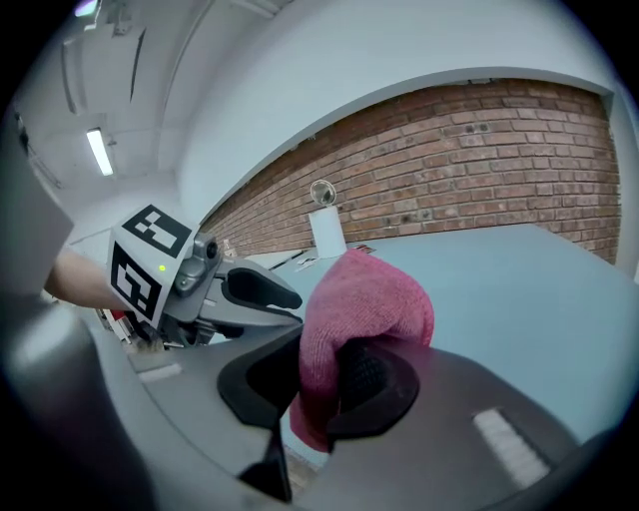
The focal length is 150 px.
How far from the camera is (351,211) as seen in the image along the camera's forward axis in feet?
2.634

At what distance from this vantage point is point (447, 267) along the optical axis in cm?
30.9

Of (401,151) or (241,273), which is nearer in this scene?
(241,273)

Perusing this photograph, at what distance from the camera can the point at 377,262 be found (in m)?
0.100

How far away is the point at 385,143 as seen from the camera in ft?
1.955

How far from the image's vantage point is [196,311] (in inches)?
3.77

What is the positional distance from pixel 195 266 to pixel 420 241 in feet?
2.256

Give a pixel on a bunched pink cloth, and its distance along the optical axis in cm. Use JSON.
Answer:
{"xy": [364, 298], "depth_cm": 7.9}

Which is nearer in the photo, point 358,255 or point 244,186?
point 358,255

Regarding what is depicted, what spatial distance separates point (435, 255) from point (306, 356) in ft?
1.584

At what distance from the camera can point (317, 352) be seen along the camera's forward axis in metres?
0.070

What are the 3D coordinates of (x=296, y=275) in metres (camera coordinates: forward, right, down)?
(0.562, -0.102, 0.095)

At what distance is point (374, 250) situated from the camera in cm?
60.8

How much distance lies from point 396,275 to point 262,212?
1.335 m

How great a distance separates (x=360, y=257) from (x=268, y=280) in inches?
5.06

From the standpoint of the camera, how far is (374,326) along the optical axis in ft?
0.226

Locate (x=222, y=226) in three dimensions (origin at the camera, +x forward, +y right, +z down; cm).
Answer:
(181.7, -137.6, -34.2)

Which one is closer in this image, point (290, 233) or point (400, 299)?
point (400, 299)
